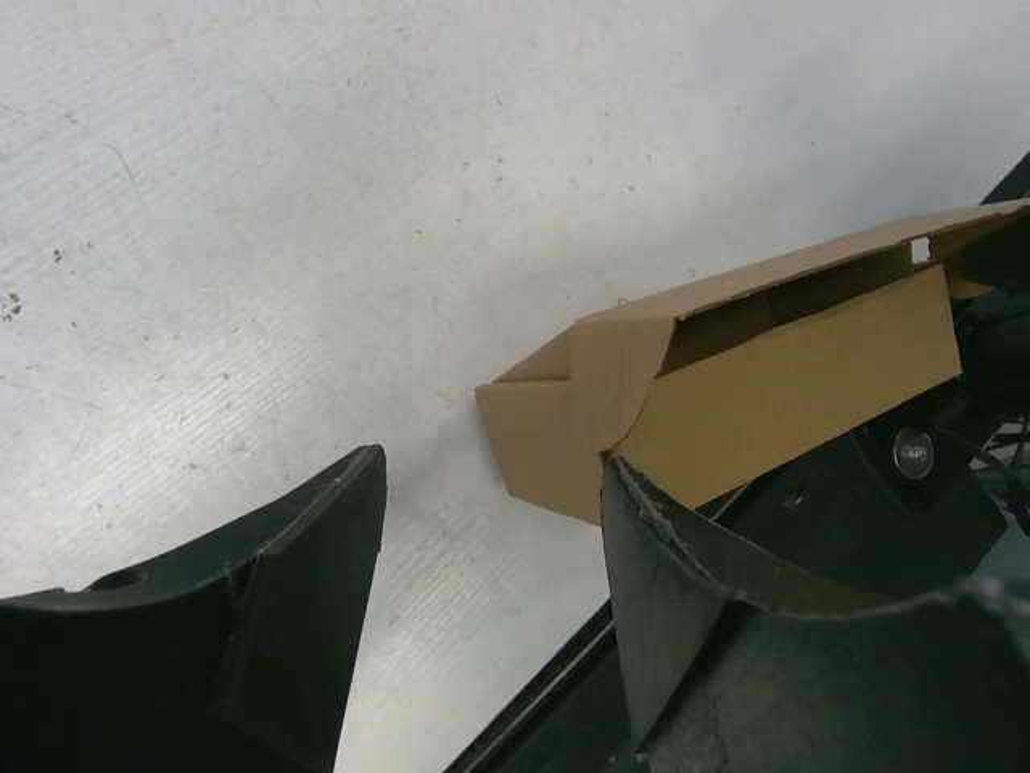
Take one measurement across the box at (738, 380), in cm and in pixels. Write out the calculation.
True span ≈ 19.6 cm
Endpoints: (495, 457), (950, 313)
Span in the image = √((950 − 495)² + (457 − 313)²) = 477 px
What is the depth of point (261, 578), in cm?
7.9
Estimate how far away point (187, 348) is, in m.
0.262
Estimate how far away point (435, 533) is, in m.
0.286
